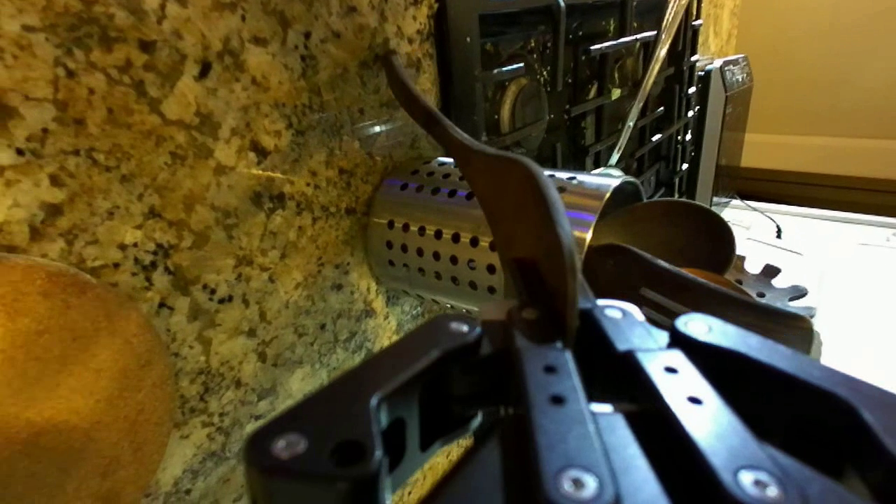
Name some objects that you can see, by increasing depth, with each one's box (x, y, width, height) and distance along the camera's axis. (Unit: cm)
1. orange round object: [0, 254, 175, 250], 25.7 cm
2. perforated metal utensil holder: [367, 158, 278, 153], 35.8 cm
3. black gas stove: [437, 0, 264, 197], 56.4 cm

